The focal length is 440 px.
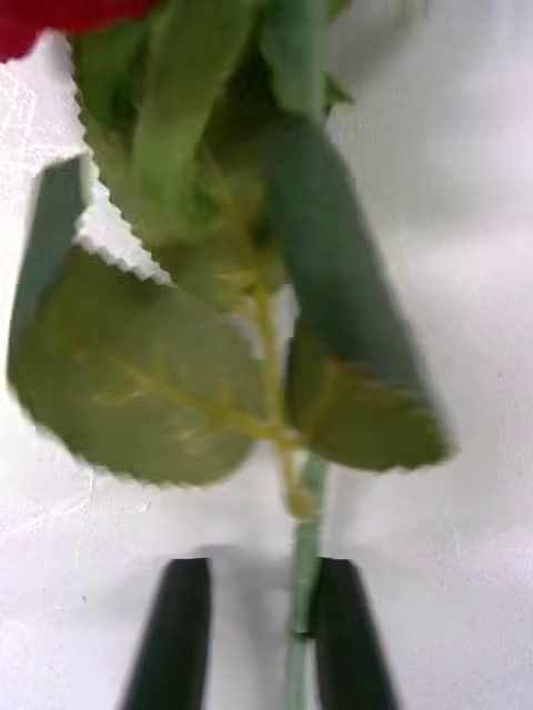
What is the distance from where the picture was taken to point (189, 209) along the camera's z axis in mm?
66

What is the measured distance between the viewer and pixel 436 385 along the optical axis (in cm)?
9.5

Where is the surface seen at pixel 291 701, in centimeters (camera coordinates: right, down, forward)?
(0.7, 8.8, 10.9)

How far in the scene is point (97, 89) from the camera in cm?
6.5

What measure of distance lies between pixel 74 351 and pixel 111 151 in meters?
0.035

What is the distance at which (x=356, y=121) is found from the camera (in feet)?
0.270

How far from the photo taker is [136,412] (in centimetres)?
5.8

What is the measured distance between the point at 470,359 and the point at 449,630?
0.240 ft

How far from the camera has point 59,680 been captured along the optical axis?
0.384 feet

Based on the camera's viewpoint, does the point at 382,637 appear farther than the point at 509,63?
Yes

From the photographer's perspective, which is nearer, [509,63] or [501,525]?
[509,63]

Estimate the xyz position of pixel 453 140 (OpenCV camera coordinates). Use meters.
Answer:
(0.036, -0.041, 0.083)

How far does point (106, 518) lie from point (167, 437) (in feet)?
0.188

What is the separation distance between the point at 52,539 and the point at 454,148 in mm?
125

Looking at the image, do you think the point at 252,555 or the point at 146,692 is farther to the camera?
the point at 252,555

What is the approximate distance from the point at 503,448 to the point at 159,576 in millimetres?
88

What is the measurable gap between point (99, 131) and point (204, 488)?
0.248 ft

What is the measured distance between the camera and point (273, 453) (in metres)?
0.099

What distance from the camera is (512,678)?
0.115 meters

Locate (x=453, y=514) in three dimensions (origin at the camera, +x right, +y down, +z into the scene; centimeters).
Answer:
(4.5, 3.8, 10.3)

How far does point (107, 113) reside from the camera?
0.066m
